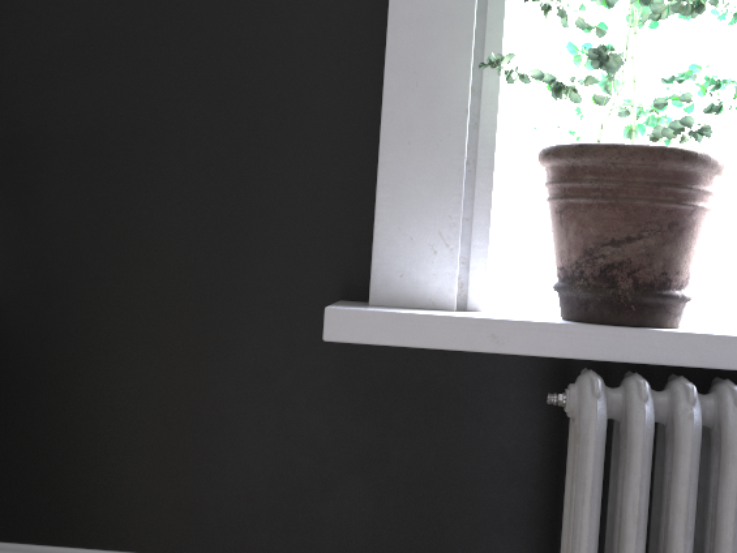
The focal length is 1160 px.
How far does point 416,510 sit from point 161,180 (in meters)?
0.91

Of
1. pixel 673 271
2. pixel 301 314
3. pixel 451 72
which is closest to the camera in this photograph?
pixel 673 271

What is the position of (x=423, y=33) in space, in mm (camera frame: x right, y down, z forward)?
(112, -496, 2358)

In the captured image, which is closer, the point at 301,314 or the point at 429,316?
the point at 429,316

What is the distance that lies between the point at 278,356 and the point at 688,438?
35.4 inches

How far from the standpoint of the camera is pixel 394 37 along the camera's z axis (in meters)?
2.36

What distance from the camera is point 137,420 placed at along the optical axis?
2.55 metres

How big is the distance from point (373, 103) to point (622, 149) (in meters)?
0.61

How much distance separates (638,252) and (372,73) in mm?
718

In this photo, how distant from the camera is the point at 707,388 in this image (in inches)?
97.4

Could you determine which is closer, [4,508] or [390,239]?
[390,239]

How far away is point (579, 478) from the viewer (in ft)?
6.97

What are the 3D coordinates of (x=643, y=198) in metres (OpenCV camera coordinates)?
(0.52, -0.15, 2.15)

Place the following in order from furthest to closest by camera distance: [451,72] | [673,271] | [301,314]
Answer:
[301,314] > [451,72] > [673,271]

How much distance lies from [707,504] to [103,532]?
4.23 ft

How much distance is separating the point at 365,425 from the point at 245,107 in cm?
74

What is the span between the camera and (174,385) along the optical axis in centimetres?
254

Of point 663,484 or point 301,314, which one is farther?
point 301,314

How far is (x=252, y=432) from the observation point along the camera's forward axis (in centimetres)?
253

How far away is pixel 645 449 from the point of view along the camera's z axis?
2097 millimetres

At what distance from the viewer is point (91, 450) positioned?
2.56 m

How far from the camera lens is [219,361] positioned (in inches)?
99.9

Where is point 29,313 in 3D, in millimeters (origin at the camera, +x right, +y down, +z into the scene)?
(-746, 82, 2560)
